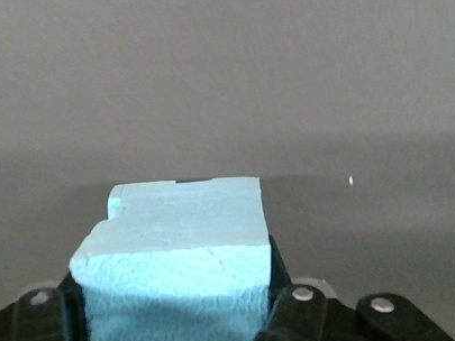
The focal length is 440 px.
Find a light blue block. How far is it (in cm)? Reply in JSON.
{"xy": [172, 272], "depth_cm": 12.3}
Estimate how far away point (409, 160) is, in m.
0.220
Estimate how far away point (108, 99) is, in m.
0.217
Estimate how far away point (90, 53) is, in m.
0.215
